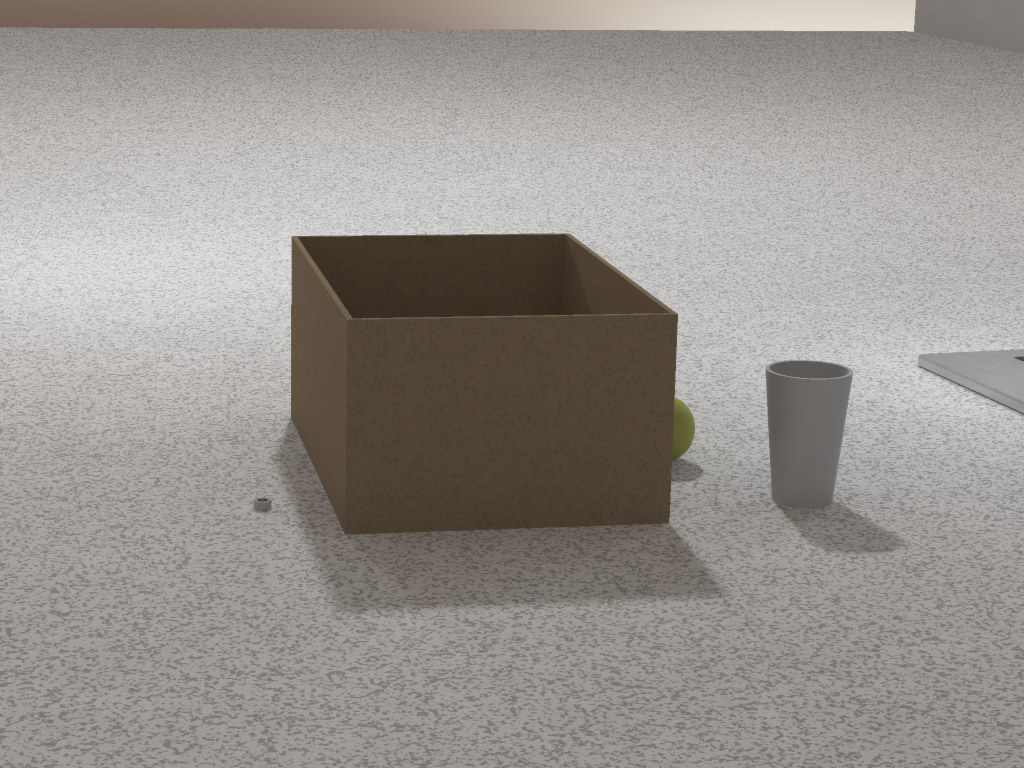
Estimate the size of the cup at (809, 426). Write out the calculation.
Actual span: about 12.5 cm
Edge pixels: (809, 360), (809, 507)
Apparent span = 507 - 360 = 147 px
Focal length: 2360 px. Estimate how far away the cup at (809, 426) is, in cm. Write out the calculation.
Depth = focal length * actual span / apparent span = 2360 * 12.5 / 147 = 200.7 cm
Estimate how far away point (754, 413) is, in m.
2.247
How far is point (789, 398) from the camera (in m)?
1.907
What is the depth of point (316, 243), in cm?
215.2
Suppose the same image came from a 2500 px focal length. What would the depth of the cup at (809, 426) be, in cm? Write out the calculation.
Depth = focal length * actual span / apparent span = 2500 * 12.5 / 147 = 212.6 cm
